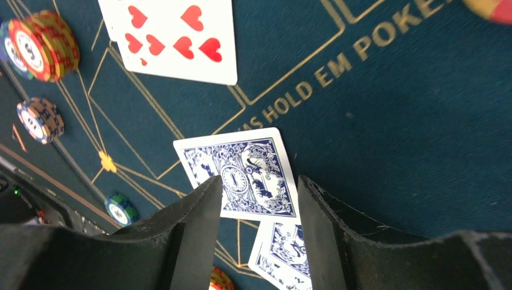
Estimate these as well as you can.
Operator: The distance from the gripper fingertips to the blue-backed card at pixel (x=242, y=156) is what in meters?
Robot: From the end effector fingertips to the blue-backed card at pixel (x=242, y=156) it is 0.027 meters.
